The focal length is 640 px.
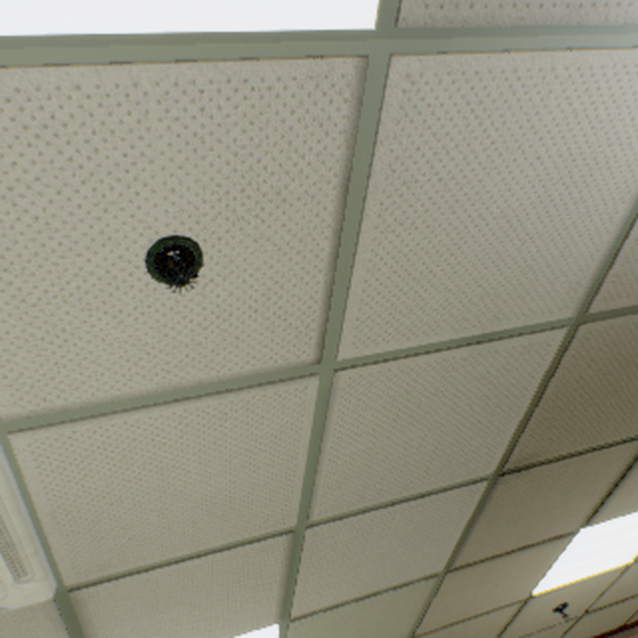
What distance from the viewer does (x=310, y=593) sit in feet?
10.6

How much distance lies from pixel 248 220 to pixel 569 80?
880 mm

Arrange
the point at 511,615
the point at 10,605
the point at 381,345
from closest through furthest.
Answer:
the point at 381,345 → the point at 10,605 → the point at 511,615

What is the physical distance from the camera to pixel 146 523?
230cm

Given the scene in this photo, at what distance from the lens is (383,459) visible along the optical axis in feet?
8.48

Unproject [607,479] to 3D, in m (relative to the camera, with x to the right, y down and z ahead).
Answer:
(1.64, 0.93, 3.60)

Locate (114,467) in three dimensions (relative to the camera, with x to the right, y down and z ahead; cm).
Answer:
(-66, 49, 203)

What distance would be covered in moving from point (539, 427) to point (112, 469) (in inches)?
73.7

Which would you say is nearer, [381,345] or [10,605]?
[381,345]

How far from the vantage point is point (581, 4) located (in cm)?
154

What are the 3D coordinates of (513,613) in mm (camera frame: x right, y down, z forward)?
(1514, 2307, 4829)

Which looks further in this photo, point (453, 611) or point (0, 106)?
point (453, 611)

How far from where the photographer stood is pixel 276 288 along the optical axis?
177 cm

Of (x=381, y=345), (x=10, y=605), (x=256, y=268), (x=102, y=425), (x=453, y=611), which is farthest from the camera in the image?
(x=453, y=611)

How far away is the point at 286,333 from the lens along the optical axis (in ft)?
6.24

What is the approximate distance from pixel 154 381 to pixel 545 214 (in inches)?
49.8

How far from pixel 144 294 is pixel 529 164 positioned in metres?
1.10

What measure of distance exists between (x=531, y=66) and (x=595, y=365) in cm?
149

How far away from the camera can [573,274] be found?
2203 millimetres

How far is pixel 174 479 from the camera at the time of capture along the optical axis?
2.18 metres

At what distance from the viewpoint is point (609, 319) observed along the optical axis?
8.13ft

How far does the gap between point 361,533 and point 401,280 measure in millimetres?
1547

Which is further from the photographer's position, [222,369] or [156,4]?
[222,369]
